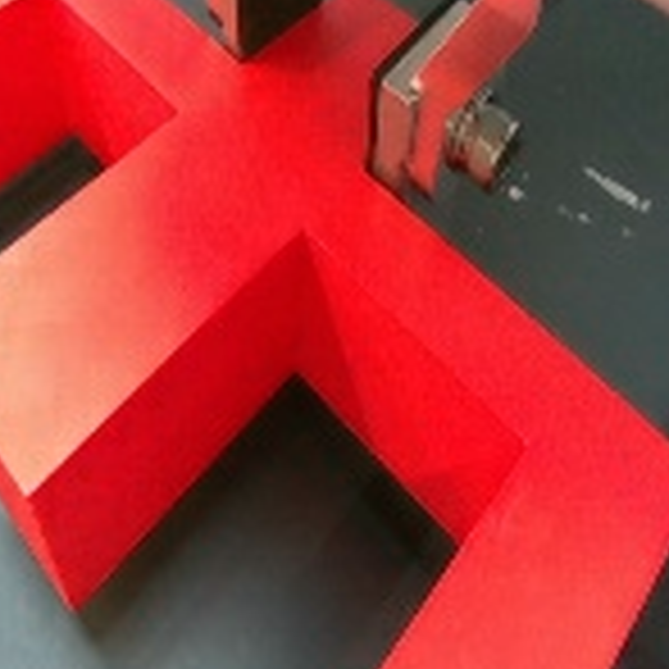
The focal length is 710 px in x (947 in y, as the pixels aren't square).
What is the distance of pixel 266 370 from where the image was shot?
13.7cm

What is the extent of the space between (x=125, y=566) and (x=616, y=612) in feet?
0.272

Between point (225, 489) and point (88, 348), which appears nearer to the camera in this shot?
point (88, 348)

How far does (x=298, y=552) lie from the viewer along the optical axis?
0.440 ft

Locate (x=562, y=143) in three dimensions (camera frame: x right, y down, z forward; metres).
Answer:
(0.060, -0.038, 0.191)

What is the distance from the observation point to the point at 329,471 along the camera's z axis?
142 millimetres

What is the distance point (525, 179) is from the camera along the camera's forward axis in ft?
0.601

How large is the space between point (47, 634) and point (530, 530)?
83 millimetres

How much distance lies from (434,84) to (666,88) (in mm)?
122

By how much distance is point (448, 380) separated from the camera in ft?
0.375

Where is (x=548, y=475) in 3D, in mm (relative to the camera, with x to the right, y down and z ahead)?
(31, 15, 105)

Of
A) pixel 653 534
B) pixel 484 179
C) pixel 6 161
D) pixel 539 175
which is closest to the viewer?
pixel 653 534

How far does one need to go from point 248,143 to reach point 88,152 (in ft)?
0.204

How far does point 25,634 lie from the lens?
0.400ft

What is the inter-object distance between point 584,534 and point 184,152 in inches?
3.25

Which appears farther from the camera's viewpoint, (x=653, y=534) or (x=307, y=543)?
(x=307, y=543)

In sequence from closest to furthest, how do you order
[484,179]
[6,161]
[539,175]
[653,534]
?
[653,534] → [484,179] → [6,161] → [539,175]

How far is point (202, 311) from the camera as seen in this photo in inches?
4.49

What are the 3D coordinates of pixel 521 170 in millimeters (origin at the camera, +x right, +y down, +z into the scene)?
(48, -32, 185)

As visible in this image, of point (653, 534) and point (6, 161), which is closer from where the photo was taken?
point (653, 534)

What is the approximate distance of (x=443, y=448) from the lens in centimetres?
12.4

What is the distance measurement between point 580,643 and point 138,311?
0.242 feet

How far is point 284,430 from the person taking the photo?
5.71 inches
